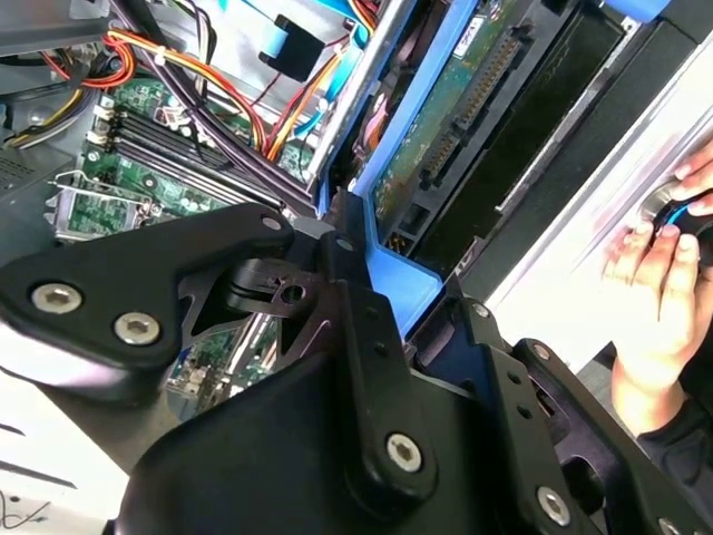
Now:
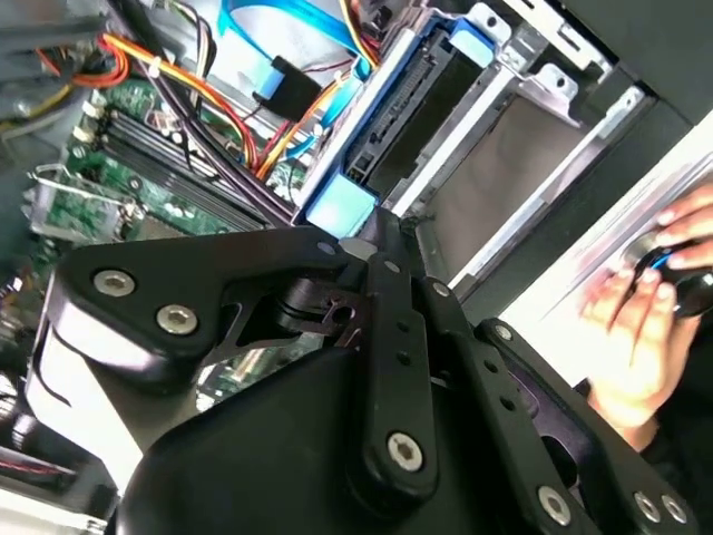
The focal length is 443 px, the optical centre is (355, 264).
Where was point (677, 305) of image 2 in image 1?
[701, 255]
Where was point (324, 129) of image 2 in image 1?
[329, 104]
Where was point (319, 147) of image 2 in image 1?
[325, 124]
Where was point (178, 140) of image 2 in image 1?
[188, 134]
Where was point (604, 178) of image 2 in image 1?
[611, 109]
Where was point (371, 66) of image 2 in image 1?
[369, 31]
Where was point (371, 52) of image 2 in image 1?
[368, 17]
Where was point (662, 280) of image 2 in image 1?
[681, 233]
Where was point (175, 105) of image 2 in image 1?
[182, 93]
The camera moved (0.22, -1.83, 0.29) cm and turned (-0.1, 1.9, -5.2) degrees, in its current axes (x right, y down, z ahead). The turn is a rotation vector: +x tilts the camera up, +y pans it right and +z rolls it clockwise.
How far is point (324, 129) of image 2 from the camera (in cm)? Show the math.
In image 1: (329, 104)
Lens distortion: small
Without the rotation = (329, 104) rotated by (0.1, -1.9, 5.2) degrees = (329, 100)
Parallax in y = 100 − 129 = -29 px
Pixels from centre = 100 − 264 = -164 px
Depth = (focal length × move down − pixels from centre × move ahead) ÷ parallax = (443 × (-1.83) − (-164) × 0.29) ÷ (-29) = (-810.69 − (-47.56)) ÷ (-29) = -763.13 ÷ (-29) = 26.3 cm
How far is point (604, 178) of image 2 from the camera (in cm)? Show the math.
In image 1: (611, 109)
Lens distortion: small
Without the rotation = (611, 109) rotated by (0.1, -1.9, 5.2) degrees = (605, 134)
Parallax in y = 134 − 178 = -44 px
Pixels from centre = 134 − 264 = -130 px
Depth = (focal length × move down − pixels from centre × move ahead) ÷ parallax = (443 × (-1.83) − (-130) × 0.29) ÷ (-44) = (-810.69 − (-37.7)) ÷ (-44) = -772.99 ÷ (-44) = 17.6 cm
